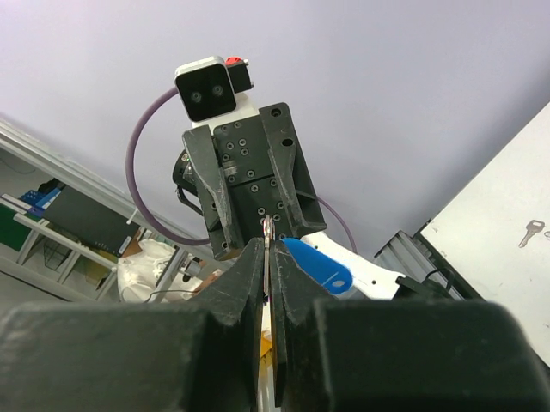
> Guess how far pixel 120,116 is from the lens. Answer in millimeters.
651 mm or so.
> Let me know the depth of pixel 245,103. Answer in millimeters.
Pixel 245,103 sits about 281 mm away.
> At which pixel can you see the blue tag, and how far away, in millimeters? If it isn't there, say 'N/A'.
320,267, 172 mm
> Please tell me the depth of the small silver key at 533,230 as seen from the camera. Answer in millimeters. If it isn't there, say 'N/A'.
Around 550 mm.
